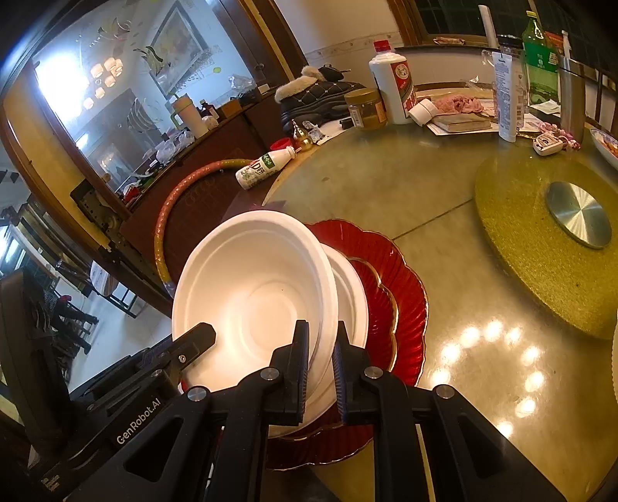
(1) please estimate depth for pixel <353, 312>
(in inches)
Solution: The depth is 5.5 in.
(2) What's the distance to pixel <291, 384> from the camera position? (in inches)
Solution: 3.0 in.
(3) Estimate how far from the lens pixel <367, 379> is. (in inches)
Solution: 3.0 in or so.
